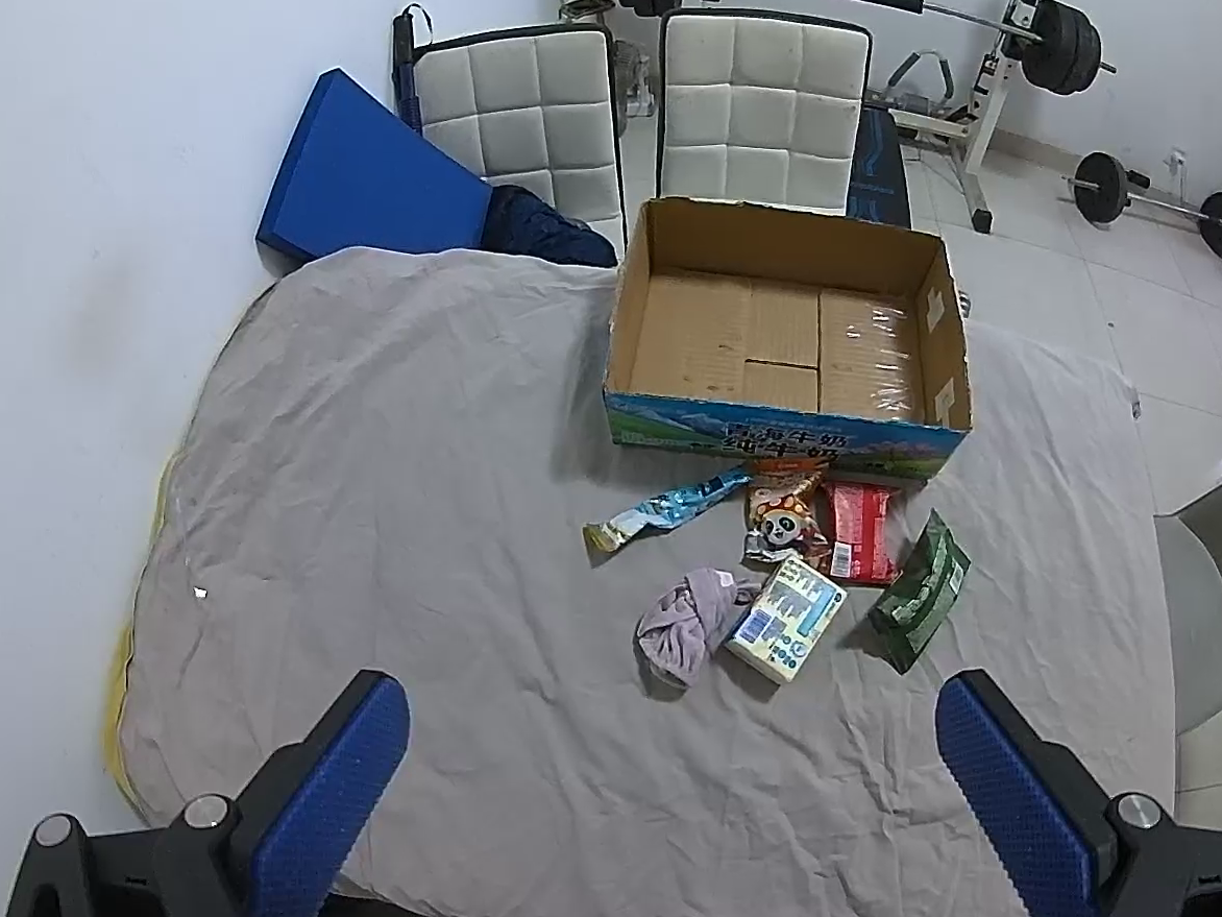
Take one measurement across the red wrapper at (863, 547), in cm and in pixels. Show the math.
Physical span ≈ 8.4 cm
Edge pixels: (863, 583), (864, 484)
Apparent span = √((864 − 863)² + (583 − 484)²) = 99 px
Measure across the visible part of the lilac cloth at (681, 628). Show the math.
Physical span ≈ 9.4 cm
Edge pixels: (650, 670), (726, 572)
Apparent span = √((726 − 650)² + (670 − 572)²) = 124 px
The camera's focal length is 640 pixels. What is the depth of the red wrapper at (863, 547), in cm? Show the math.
Distance from the camera = focal length × physical span / apparent span = 640 × 8.4 / 99 = 54.3 cm
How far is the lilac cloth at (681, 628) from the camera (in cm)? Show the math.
Distance from the camera = focal length × physical span / apparent span = 640 × 9.4 / 124 = 48.5 cm
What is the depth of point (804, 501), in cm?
52.9
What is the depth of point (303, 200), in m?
0.63
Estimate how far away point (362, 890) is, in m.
0.38
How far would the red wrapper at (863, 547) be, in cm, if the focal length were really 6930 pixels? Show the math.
Distance from the camera = focal length × physical span / apparent span = 6930 × 8.4 / 99 = 588.0 cm
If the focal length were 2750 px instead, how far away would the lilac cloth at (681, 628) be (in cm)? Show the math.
Distance from the camera = focal length × physical span / apparent span = 2750 × 9.4 / 124 = 208.5 cm
